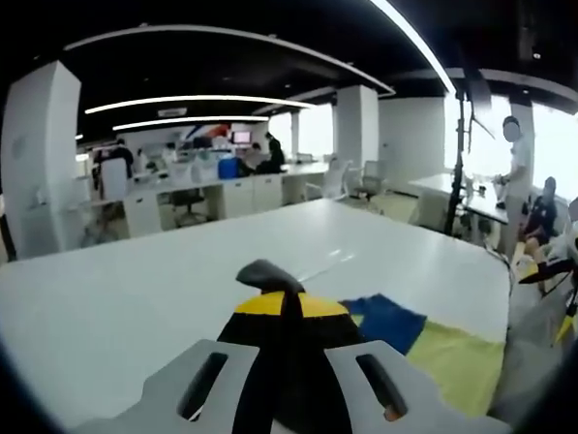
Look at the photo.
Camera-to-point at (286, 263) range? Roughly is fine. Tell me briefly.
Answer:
Estimated at 0.63 m.
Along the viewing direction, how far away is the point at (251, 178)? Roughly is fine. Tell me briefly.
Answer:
Maybe 2.42 m.
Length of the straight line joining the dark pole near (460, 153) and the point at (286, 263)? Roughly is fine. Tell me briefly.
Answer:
My estimate is 0.94 m.
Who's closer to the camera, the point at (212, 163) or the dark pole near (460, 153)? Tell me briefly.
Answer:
The dark pole near (460, 153) is in front.
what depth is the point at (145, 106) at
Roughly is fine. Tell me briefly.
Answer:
The camera is 3.97 m from the point at (145, 106).
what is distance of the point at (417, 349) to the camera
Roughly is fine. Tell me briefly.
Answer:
0.28 m, roughly.
